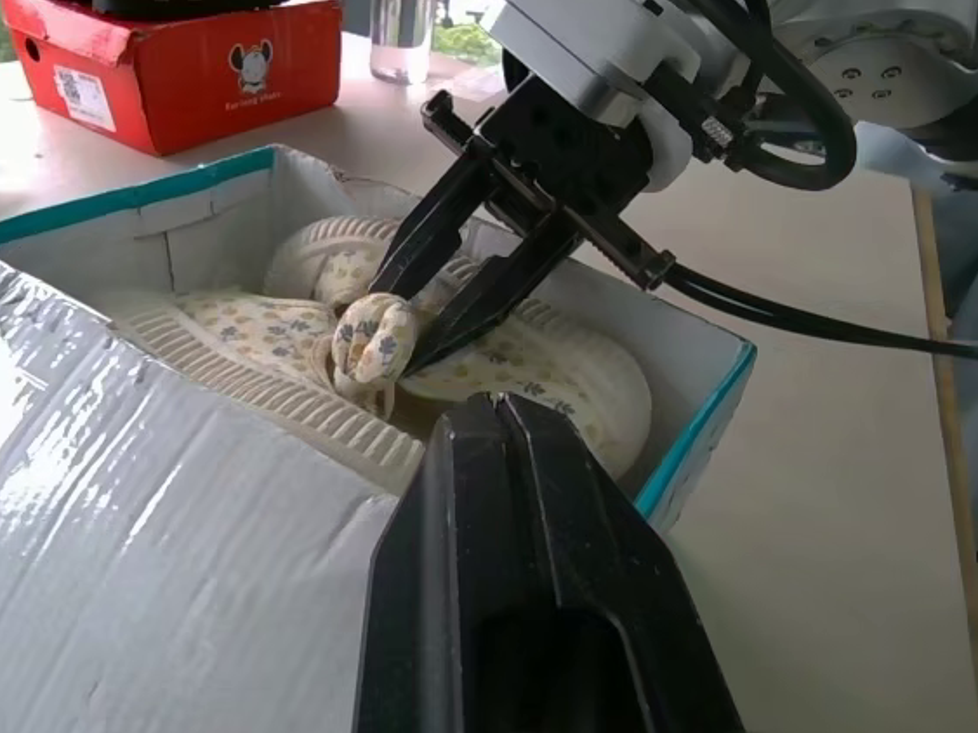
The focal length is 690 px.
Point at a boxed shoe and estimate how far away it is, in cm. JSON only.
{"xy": [167, 87], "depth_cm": 46.2}
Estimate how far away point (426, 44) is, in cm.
67.7
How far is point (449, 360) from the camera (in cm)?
21.7
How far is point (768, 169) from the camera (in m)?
0.20
